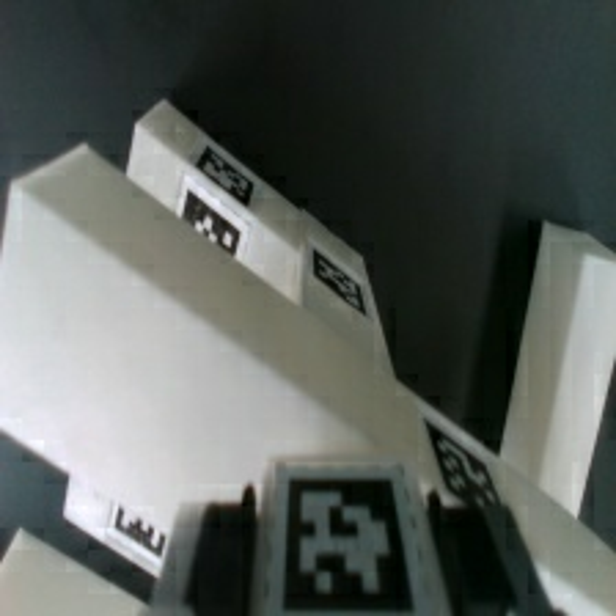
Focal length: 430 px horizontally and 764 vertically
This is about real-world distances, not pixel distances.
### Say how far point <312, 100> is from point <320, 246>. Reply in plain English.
Approximately 36 mm.

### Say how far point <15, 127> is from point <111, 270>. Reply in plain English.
Approximately 127 mm.

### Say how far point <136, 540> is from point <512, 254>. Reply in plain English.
Approximately 179 mm.

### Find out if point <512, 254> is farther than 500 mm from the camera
No.

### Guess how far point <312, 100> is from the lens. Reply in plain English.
It's 181 mm away.

